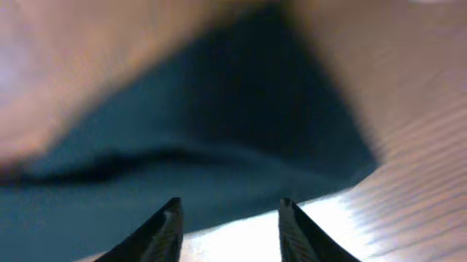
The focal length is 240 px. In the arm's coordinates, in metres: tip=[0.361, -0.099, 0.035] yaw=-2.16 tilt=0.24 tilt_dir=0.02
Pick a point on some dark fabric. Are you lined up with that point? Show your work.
Dark fabric: at (226, 134)
Where the gripper would land: (243, 169)
Error right in the picture ~ -0.010 m
Error up in the picture ~ 0.022 m
Picture right, in the arm's axes = (cos(yaw), sin(yaw)) = (cos(-2.16), sin(-2.16)) = (-0.556, -0.831)
Picture up, in the arm's axes = (-sin(yaw), cos(yaw)) = (0.831, -0.556)
Move = error right * picture right + error up * picture up = -0.010 * (-0.556, -0.831) + 0.022 * (0.831, -0.556) = (0.024, -0.004) m
Target = tip + move = (0.361, -0.099) + (0.024, -0.004) = (0.385, -0.103) m
Distance to move = sqrt(0.024**2 + (-0.004)**2) = 0.024 m
Lined up (within 0.02 m)? 0.024 >= 0.02, so no
